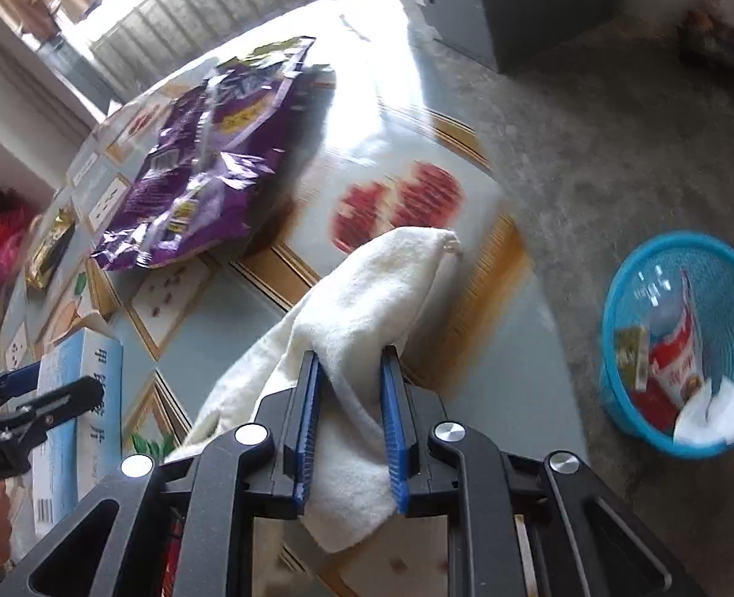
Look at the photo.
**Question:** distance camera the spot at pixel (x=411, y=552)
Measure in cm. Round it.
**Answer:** approximately 11cm

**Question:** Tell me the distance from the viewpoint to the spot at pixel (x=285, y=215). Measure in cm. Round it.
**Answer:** approximately 19cm

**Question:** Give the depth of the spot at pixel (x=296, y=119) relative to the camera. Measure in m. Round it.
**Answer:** approximately 0.23m

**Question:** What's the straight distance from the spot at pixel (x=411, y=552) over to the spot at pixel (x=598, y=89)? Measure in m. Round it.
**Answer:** approximately 1.00m

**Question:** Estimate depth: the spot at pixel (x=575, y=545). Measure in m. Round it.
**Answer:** approximately 0.05m

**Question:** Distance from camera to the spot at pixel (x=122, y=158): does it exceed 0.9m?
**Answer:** no

